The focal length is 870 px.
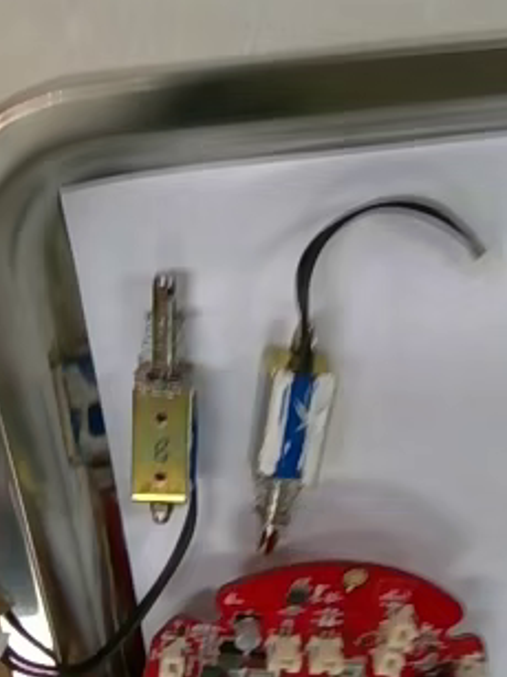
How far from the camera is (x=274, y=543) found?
21.8 centimetres

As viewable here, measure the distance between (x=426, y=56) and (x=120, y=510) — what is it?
126 millimetres

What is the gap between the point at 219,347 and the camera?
19.9 cm

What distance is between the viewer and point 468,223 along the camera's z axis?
19.4 cm

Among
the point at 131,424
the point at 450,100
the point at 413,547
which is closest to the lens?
the point at 450,100

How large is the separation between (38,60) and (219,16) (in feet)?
0.122

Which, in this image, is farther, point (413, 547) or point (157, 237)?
point (413, 547)

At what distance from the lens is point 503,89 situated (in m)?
0.155

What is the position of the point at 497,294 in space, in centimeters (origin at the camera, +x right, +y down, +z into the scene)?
(5.7, -1.0, 20.2)

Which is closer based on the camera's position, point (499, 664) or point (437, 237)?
point (437, 237)

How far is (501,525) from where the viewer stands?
0.742ft

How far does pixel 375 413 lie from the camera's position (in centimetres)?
20.9

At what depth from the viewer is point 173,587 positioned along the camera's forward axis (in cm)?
22.2

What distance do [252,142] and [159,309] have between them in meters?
0.043

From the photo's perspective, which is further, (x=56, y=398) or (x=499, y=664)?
(x=499, y=664)

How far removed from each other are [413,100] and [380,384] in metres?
0.076

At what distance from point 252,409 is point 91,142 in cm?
7.8

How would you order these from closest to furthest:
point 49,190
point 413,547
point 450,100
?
point 450,100 < point 49,190 < point 413,547

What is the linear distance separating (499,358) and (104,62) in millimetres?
113

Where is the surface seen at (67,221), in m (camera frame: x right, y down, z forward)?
(-0.039, -0.025, 0.184)

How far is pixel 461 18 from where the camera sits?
0.178m

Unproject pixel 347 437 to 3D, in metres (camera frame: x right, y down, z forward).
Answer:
(0.023, 0.024, 0.211)

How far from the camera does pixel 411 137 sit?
185mm
